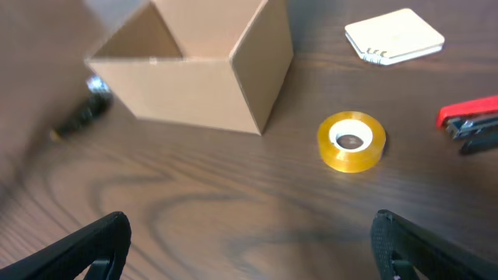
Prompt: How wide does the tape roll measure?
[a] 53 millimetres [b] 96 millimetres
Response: [a] 53 millimetres

